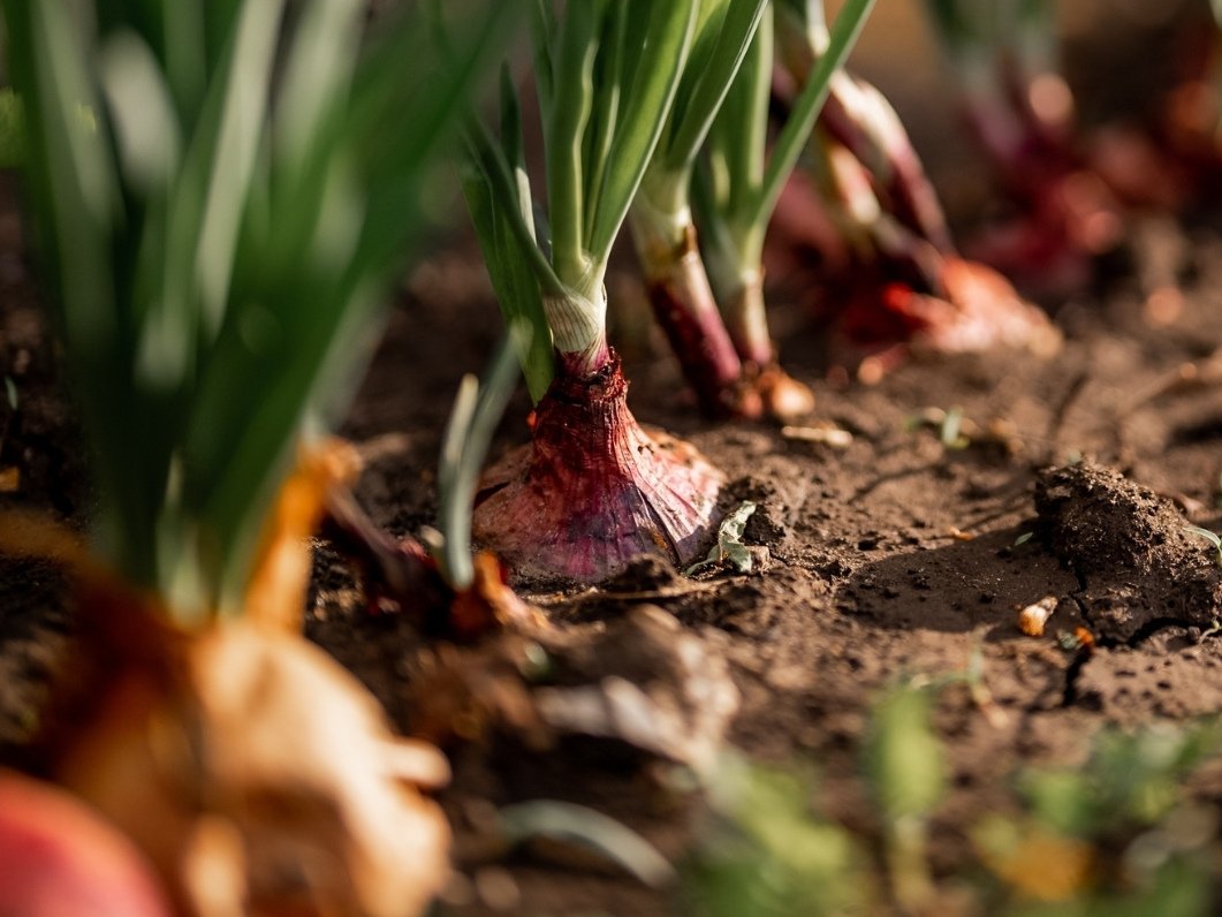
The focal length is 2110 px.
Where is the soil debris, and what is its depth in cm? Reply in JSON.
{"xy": [1132, 554], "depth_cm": 49.0}
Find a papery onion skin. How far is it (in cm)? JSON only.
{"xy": [594, 486], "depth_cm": 49.7}
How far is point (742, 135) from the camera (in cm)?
53.5
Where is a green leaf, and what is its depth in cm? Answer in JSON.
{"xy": [472, 454], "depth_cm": 41.9}
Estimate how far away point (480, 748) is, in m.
0.42
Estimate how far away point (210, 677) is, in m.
0.38
